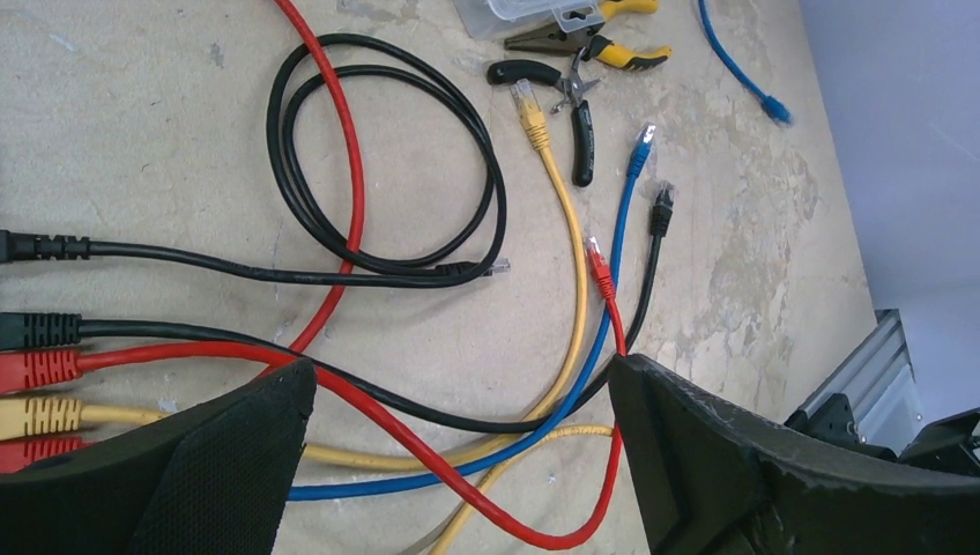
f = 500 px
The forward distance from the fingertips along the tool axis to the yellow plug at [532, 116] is 21 cm.
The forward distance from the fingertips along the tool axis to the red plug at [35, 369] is 1 cm.
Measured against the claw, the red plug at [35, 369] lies left.
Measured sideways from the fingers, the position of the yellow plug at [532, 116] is 3 cm to the right.
